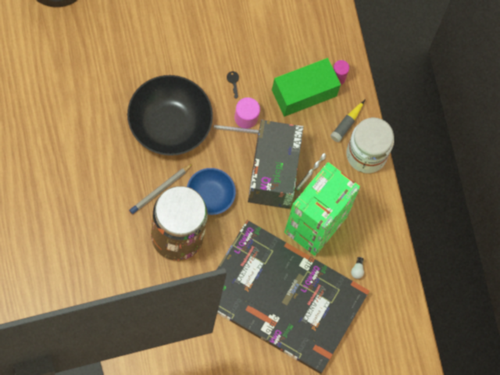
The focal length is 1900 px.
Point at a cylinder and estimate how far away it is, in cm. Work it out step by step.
Pixel: (247, 112)
Endpoints: (243, 128), (250, 98)
Apparent size = √((250 − 243)² + (128 − 98)²) = 31 px
Real size ≈ 5.3 cm
Depth = focal length × real size ÷ apparent size = 1900 × 5.3 ÷ 31 = 324.8 cm
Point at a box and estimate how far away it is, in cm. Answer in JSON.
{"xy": [321, 208], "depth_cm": 297.5}
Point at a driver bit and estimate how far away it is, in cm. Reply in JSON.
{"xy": [236, 129], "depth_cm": 316.7}
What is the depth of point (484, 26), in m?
3.70
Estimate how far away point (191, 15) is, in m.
3.23
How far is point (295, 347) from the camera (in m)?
3.05
